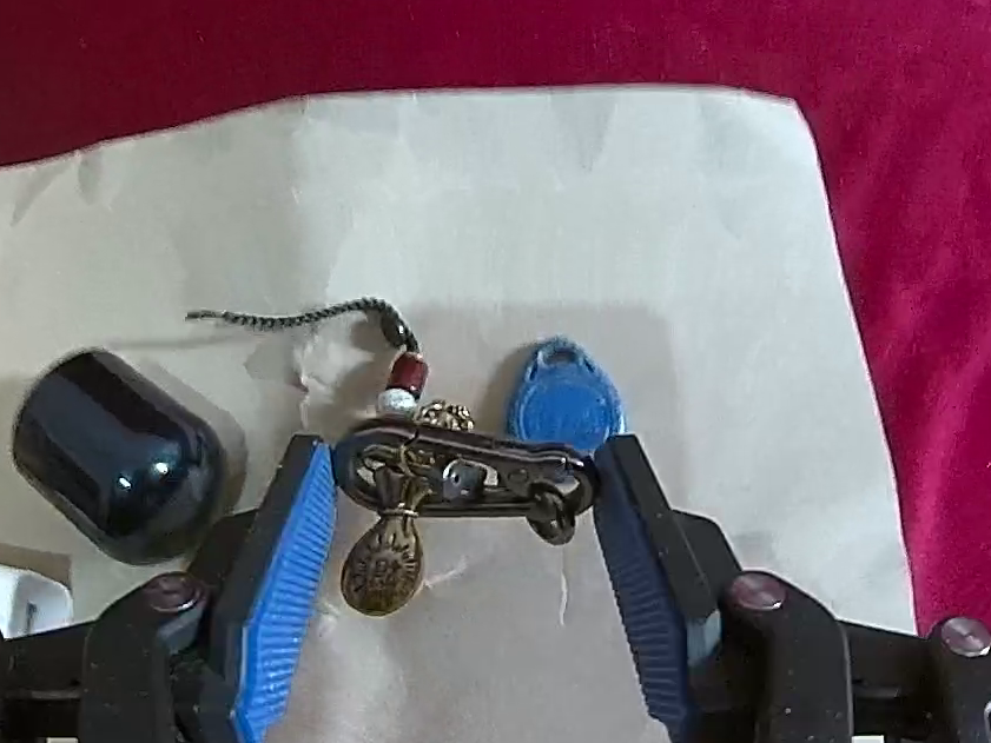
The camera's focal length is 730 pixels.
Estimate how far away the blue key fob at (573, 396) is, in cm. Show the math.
Actual span ≈ 2.5 cm
Edges: (517, 382), (625, 410)
Apparent span = sqrt((625 - 517)^2 + (410 - 382)^2) = 112 px
Depth = focal length * actual span / apparent span = 730 * 2.5 / 112 = 16.3 cm
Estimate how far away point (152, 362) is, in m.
0.17
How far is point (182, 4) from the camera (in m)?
0.25
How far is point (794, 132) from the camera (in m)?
0.19
